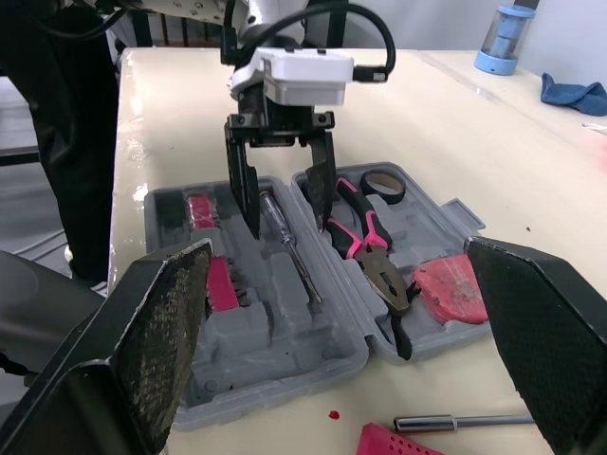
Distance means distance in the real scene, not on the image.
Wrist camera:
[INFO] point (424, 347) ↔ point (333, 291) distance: 6.7cm.
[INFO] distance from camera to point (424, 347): 22.2cm.
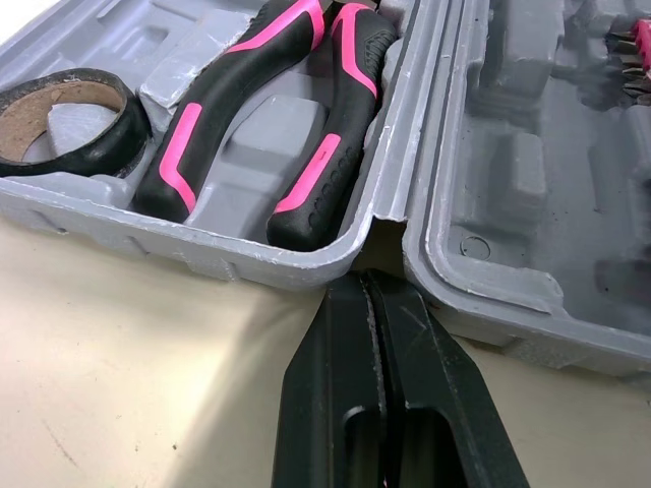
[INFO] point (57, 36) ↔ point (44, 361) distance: 10.1cm.
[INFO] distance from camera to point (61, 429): 8.8cm.
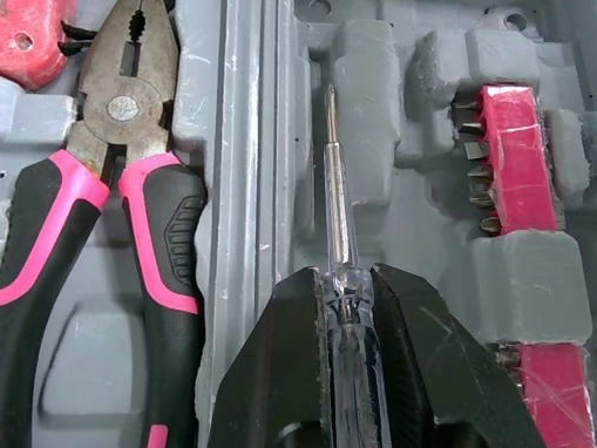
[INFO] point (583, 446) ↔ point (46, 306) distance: 13.5cm.
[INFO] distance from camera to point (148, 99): 12.9cm.
